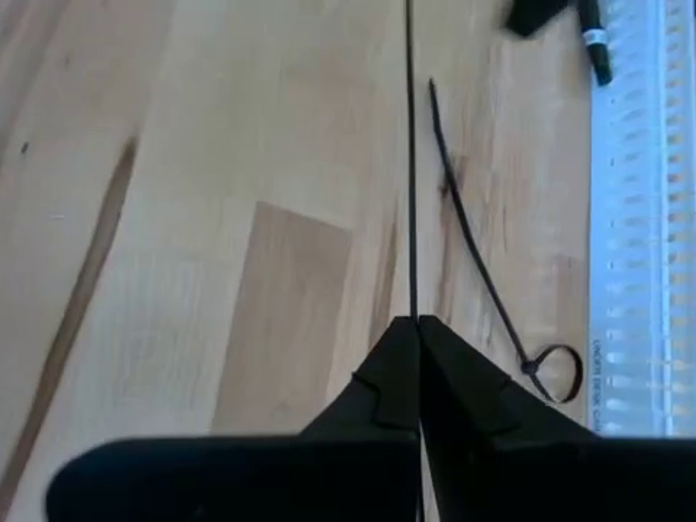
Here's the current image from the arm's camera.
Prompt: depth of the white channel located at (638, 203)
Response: 11.3in

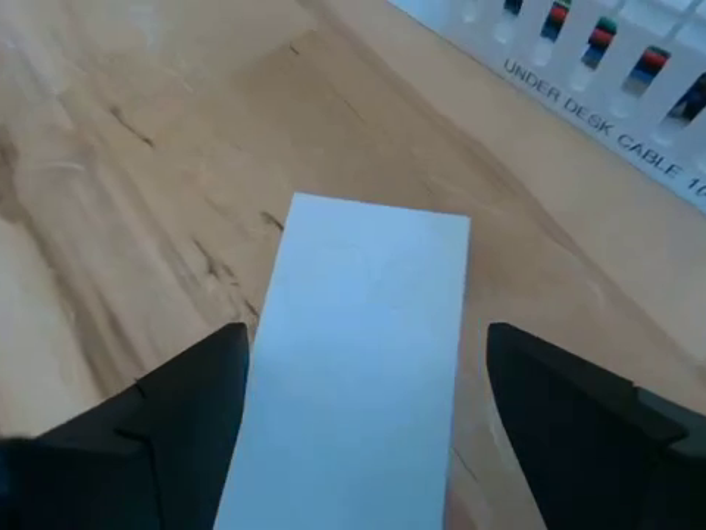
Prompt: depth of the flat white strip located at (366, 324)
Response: 4.3in

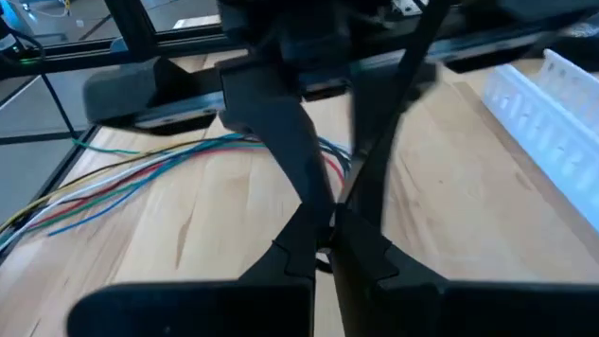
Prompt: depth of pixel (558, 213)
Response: 8.4in

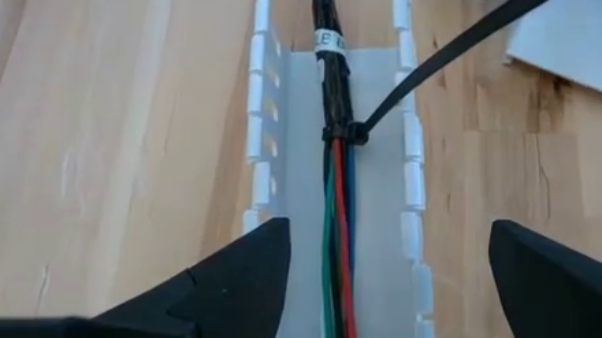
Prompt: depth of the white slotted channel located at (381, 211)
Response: 6.8in

